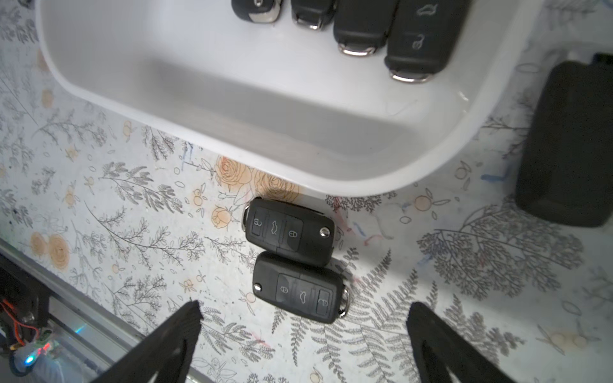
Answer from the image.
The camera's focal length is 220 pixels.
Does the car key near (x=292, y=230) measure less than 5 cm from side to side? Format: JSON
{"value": true}

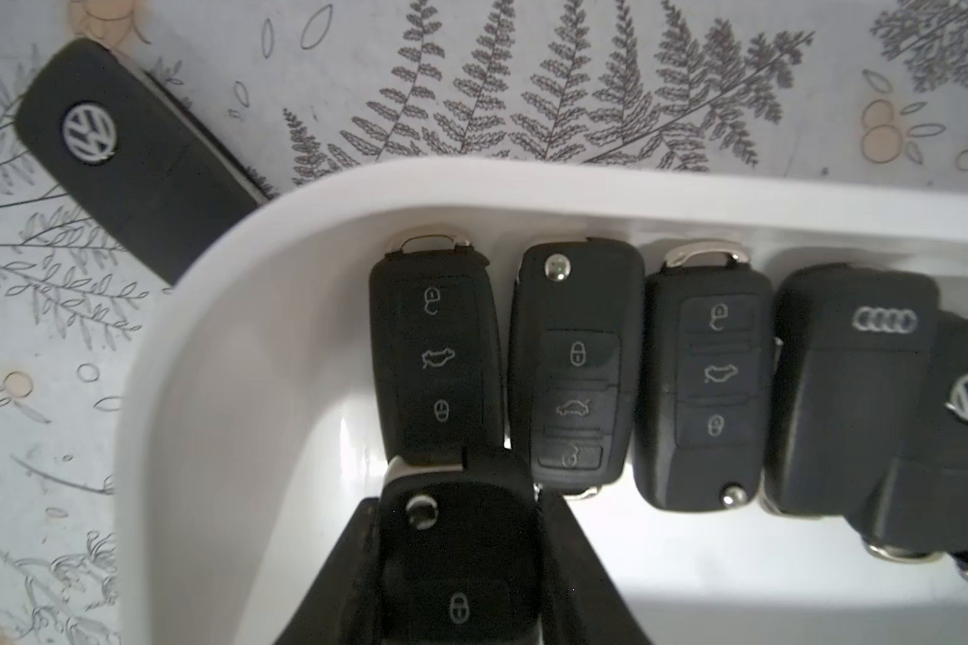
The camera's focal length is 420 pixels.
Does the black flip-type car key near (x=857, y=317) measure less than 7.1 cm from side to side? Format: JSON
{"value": true}

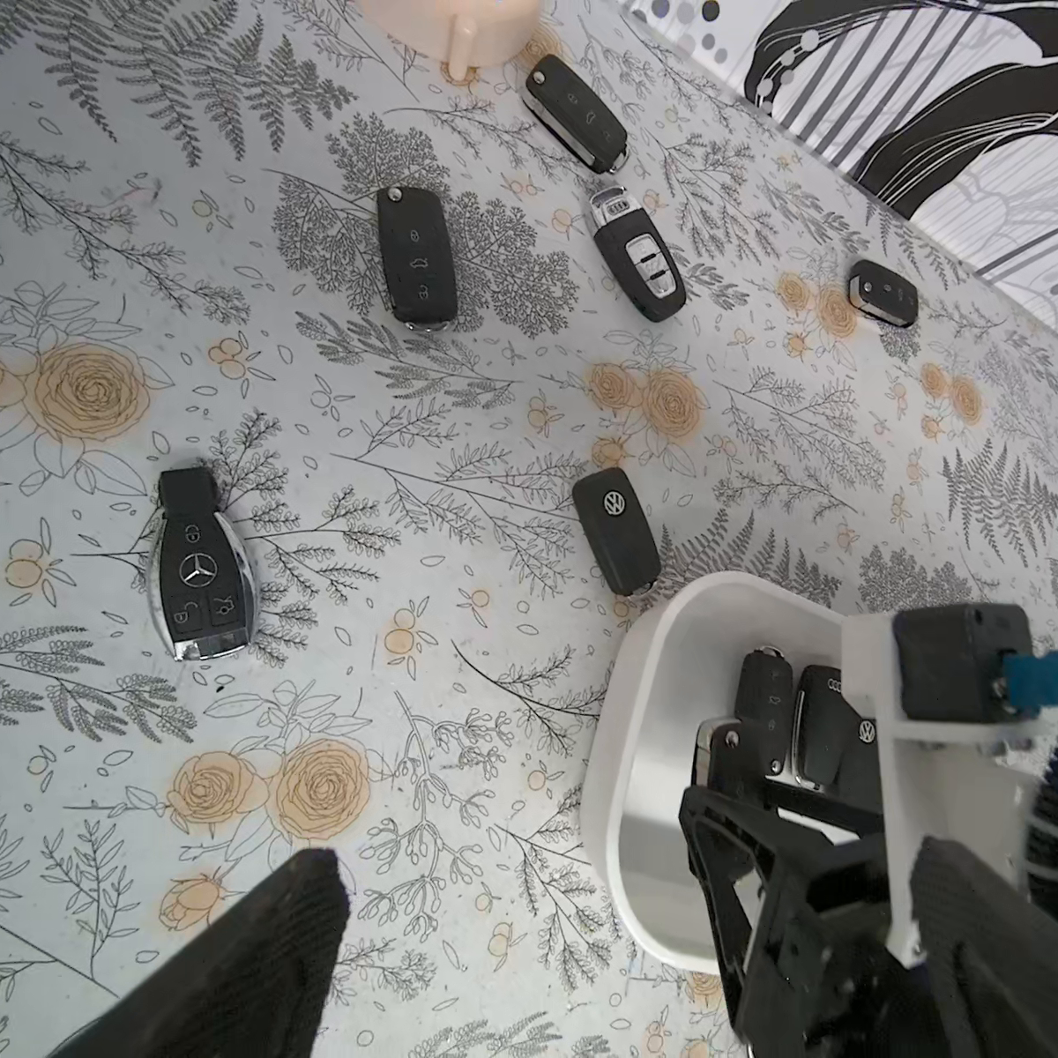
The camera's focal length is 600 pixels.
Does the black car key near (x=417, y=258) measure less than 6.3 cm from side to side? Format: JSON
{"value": true}

